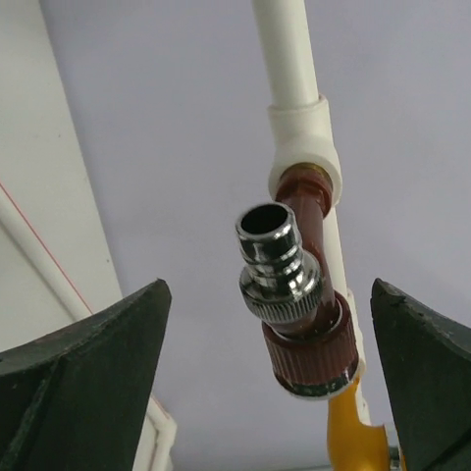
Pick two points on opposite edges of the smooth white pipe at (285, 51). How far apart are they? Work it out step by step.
True size ~ 2.4 cm
Opposite edges: (264, 55), (311, 48)
Apparent size = sqrt((311 - 264)**2 + (55 - 48)**2) = 48 px
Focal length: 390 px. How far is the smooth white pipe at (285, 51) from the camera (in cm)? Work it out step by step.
Depth = focal length * true size / apparent size = 390 * 2.4 / 48 = 19.5 cm
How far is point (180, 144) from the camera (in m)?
0.662
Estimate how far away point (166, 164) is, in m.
0.672
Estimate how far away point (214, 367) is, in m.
0.751
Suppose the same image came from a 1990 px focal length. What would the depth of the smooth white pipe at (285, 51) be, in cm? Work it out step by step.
Depth = focal length * true size / apparent size = 1990 * 2.4 / 48 = 99.5 cm
